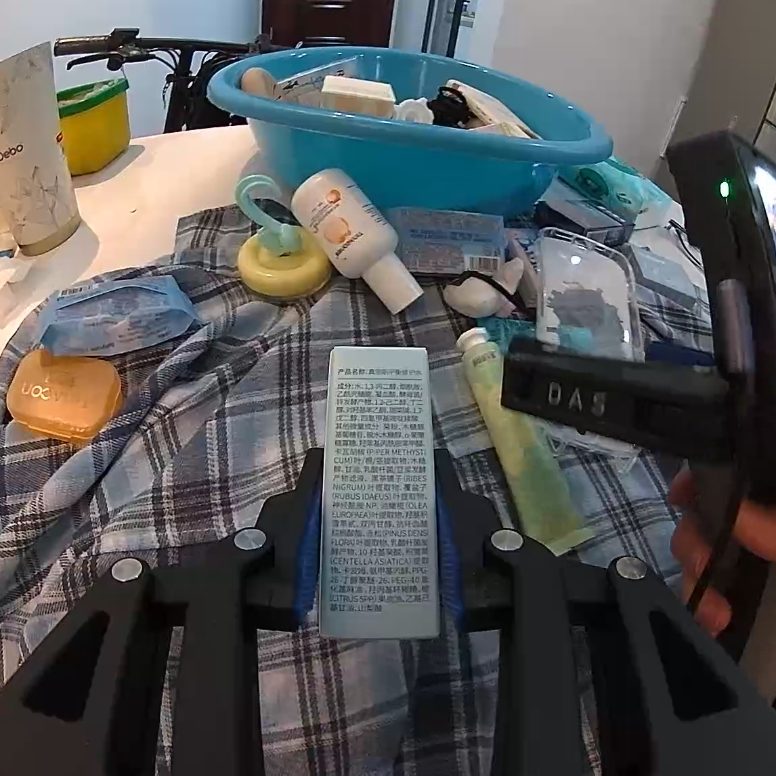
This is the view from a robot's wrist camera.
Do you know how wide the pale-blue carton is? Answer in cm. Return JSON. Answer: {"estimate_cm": 2.8}
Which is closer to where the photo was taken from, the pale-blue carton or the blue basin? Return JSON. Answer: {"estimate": "pale-blue carton"}
